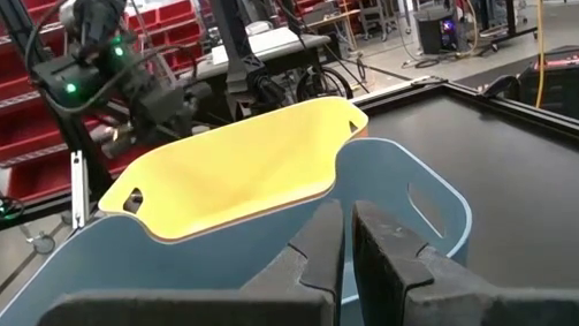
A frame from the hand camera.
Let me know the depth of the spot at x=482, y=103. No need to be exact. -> about 0.65 m
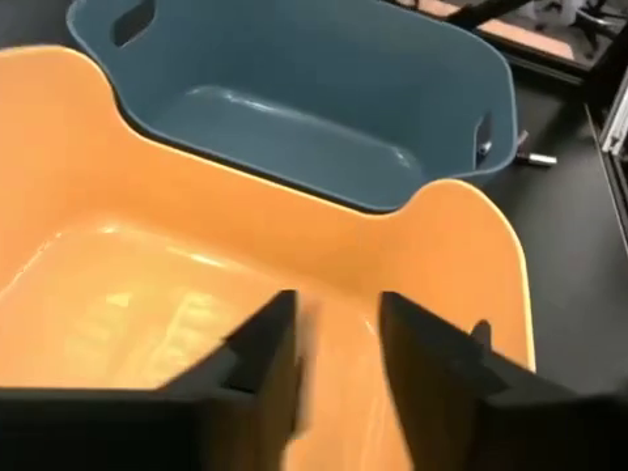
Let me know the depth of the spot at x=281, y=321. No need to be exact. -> about 0.09 m
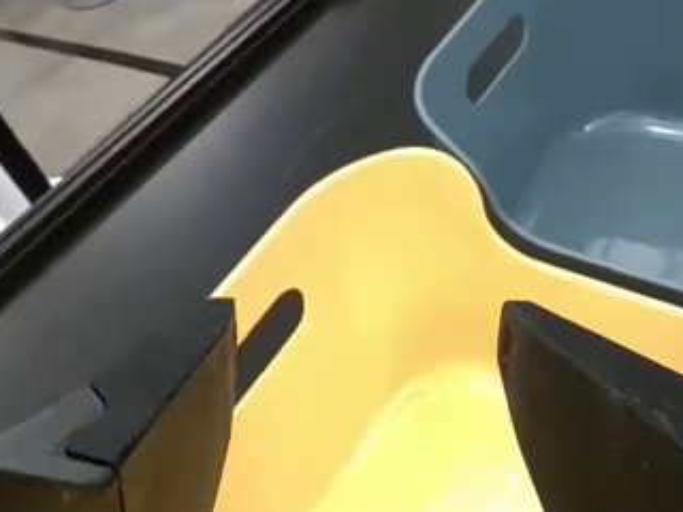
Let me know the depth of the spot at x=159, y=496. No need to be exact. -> about 0.07 m
